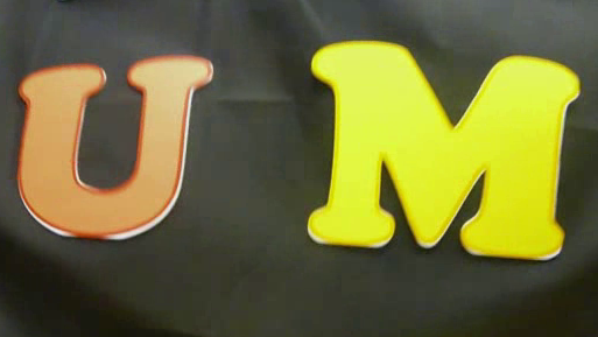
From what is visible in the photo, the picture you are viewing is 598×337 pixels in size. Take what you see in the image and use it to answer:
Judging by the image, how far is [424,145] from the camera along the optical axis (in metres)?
0.409

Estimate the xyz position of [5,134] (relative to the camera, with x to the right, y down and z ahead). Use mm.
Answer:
(-398, -89, 405)

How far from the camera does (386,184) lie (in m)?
0.408

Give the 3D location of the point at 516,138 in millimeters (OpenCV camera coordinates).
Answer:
(269, -61, 415)

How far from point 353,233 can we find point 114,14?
0.453 metres

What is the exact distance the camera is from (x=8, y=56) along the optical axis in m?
0.428

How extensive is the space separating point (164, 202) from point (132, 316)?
0.163 m

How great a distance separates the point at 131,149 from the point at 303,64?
22.5cm

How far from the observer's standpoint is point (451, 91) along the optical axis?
0.413m

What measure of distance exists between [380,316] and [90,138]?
43.0 cm

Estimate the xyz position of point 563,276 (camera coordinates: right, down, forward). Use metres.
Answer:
(0.377, 0.141, 0.412)

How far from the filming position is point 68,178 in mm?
401

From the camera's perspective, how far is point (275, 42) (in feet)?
1.372

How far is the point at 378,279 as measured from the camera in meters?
0.403

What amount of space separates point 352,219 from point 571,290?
35.5cm

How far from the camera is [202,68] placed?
0.422 meters

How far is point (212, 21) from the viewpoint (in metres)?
0.423

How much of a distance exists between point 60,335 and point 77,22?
19.55 inches
